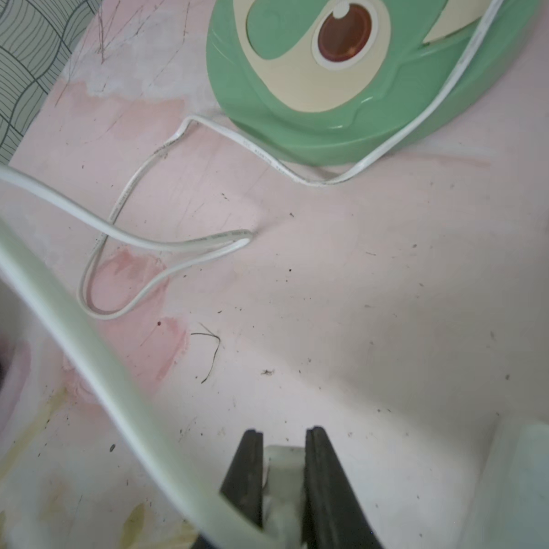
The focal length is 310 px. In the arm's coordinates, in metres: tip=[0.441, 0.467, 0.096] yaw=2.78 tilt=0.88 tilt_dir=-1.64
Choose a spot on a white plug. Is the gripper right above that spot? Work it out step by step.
White plug: at (281, 475)
Where the gripper would land: (282, 446)
Offset right in the image ≈ 0.006 m
Offset up in the image ≈ -0.004 m
Image right, in the arm's axes = (cos(yaw), sin(yaw)) = (cos(2.78), sin(2.78)) = (-0.935, 0.354)
Image up, in the arm's axes = (-sin(yaw), cos(yaw)) = (-0.354, -0.935)
Move = offset right × image right + offset up × image up = 0.006 × (-0.935, 0.354) + (-0.004) × (-0.354, -0.935) = (-0.004, 0.006) m
Target = tip + move = (0.441, 0.467) + (-0.004, 0.006) = (0.437, 0.473) m
Length of the move = √((-0.004)² + 0.006²) = 0.007 m
Lined up (within 0.02 m)? 0.007 < 0.02, so yes
